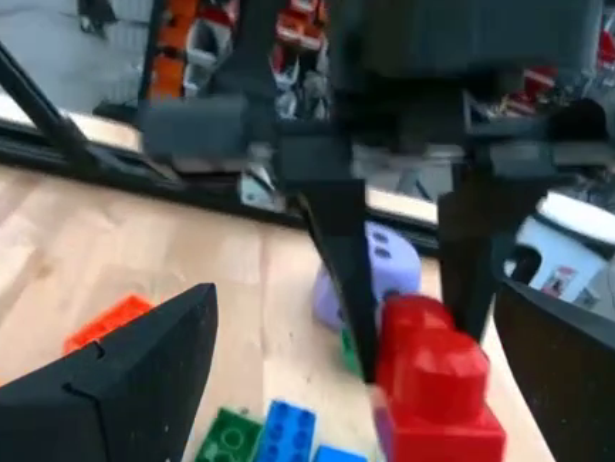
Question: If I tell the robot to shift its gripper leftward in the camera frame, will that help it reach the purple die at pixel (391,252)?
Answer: No.

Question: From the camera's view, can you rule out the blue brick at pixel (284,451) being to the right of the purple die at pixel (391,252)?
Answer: Yes.

